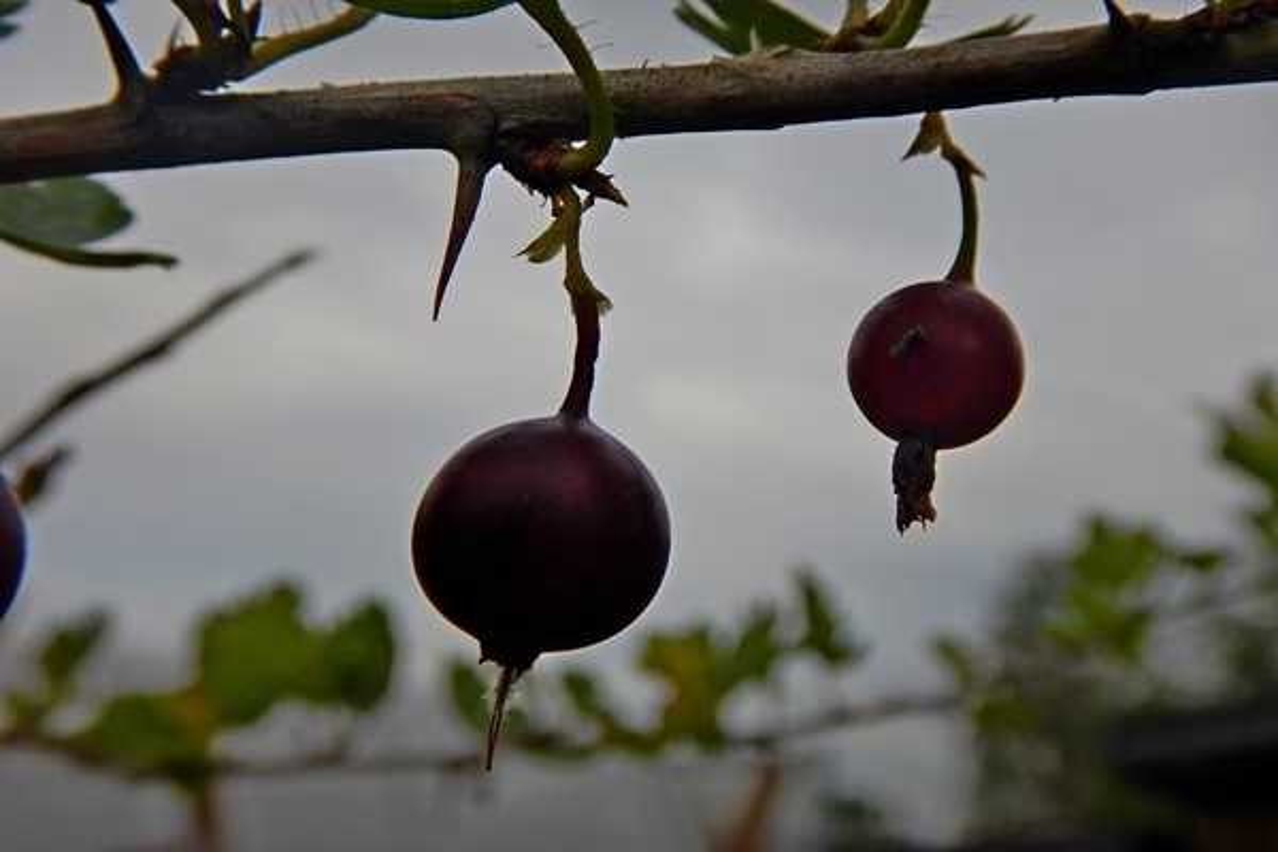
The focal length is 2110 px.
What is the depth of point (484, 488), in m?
0.121
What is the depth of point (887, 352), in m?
0.137
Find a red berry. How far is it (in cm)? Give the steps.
Location: (934, 378)
Edges: (902, 531), (955, 280)
Apparent span = √((955 - 902)² + (531 - 280)²) = 257 px
Real span ≈ 1.7 cm
Distance = focal length · real span / apparent span = 2110 · 1.7 / 257 = 14.0 cm
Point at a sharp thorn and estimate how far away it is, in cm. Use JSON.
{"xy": [461, 218], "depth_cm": 11.6}
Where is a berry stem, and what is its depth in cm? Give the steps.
Location: (582, 309)
Edges: (567, 184), (584, 418)
Apparent span = √((584 - 567)² + (418 - 184)²) = 235 px
Real span ≈ 1.4 cm
Distance = focal length · real span / apparent span = 2110 · 1.4 / 235 = 12.6 cm
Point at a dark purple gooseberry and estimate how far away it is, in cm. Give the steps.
Location: (542, 537)
Edges: (420, 582), (659, 495)
Apparent span = √((659 - 420)² + (582 - 495)²) = 254 px
Real span ≈ 1.5 cm
Distance = focal length · real span / apparent span = 2110 · 1.5 / 254 = 12.5 cm
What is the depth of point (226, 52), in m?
0.125
